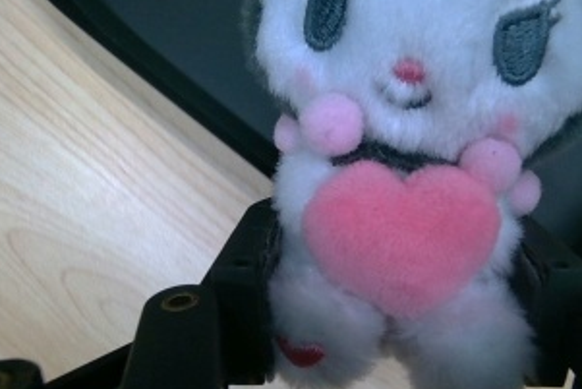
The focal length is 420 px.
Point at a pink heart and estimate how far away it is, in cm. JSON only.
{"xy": [401, 233], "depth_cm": 5.9}
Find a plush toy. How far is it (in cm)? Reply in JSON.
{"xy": [432, 76], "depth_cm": 5.8}
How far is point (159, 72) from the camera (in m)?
0.181
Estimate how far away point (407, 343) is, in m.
0.066
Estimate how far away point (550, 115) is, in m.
0.060
